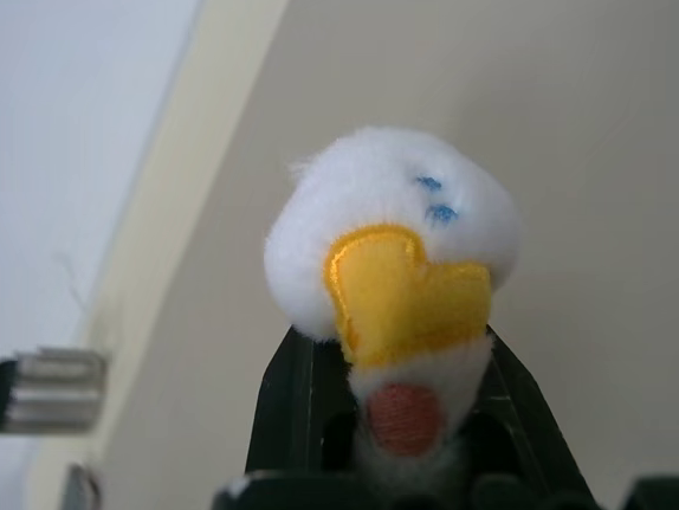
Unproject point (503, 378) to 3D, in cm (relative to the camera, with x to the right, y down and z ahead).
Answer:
(2.4, 1.8, 6.7)

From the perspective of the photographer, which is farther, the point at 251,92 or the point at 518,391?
the point at 251,92

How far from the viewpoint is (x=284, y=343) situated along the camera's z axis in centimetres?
7.4

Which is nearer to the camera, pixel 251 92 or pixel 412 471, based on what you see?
pixel 412 471

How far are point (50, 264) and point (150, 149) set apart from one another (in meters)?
0.189

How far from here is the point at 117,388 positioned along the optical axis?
478 millimetres

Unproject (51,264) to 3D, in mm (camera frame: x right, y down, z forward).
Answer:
(-352, 12, 566)

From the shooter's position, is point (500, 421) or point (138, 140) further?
point (138, 140)

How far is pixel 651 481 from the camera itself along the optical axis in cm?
5.3

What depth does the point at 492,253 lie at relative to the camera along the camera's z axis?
67 millimetres

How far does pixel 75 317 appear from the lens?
604 millimetres

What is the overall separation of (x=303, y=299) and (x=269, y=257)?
1.0 cm

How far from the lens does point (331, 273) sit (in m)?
0.062

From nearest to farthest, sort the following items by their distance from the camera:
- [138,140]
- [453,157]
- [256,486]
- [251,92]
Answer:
[256,486] → [453,157] → [251,92] → [138,140]

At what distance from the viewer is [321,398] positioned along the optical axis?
0.061 m

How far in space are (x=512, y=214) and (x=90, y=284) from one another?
63.5 cm

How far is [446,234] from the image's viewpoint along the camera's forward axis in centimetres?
6.3

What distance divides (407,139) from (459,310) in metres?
0.030

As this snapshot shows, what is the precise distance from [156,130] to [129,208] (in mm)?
106

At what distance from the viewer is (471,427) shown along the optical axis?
0.208 feet

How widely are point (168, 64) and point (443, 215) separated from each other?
547 millimetres

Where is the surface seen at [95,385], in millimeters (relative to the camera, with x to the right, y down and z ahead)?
(-245, 131, 465)

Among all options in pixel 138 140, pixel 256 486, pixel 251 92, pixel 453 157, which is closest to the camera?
pixel 256 486
